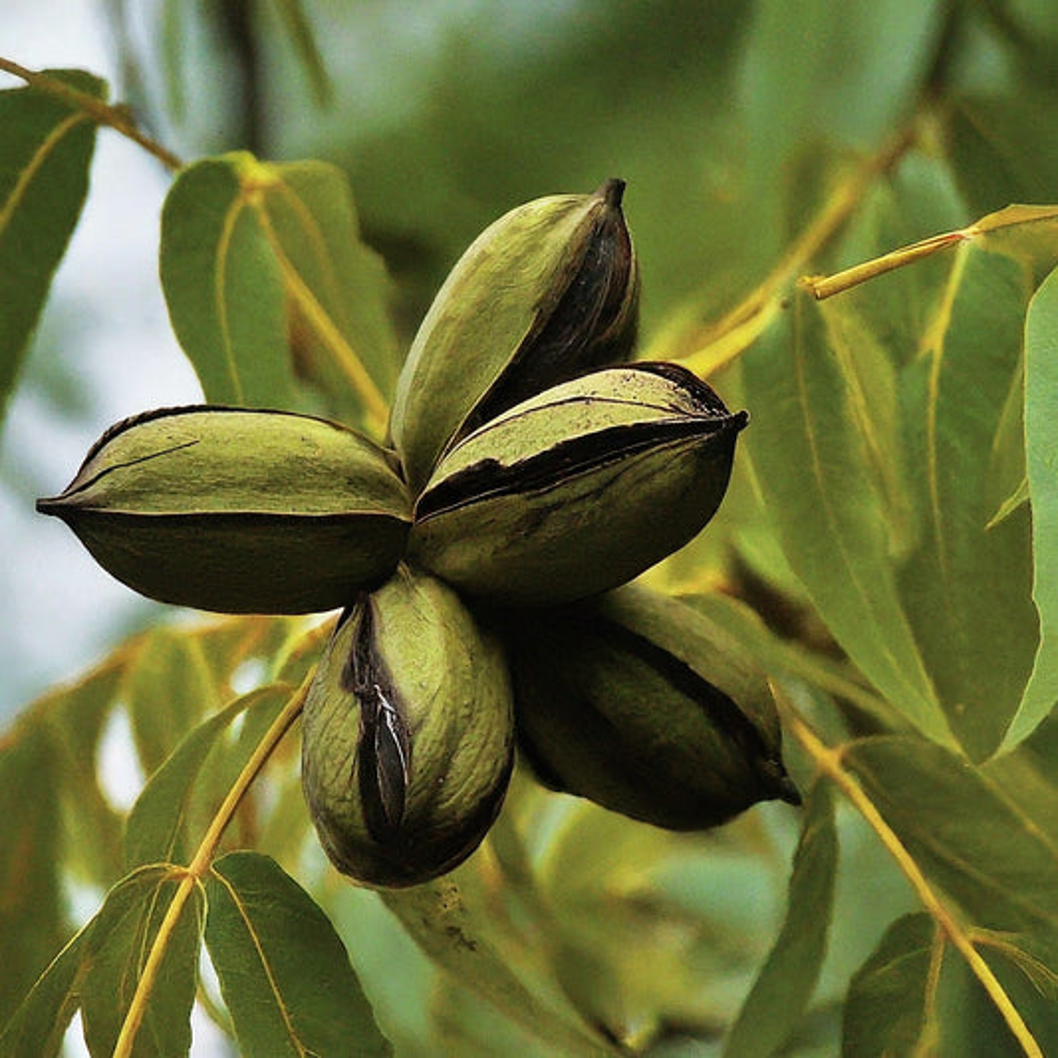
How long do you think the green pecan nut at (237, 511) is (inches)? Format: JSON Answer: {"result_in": 1.9}
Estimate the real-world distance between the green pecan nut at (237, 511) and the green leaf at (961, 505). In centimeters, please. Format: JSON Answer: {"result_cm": 11.7}
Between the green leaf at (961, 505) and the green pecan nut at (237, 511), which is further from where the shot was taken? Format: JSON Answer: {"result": "green leaf"}
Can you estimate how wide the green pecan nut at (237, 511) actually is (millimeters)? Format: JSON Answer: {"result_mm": 26}
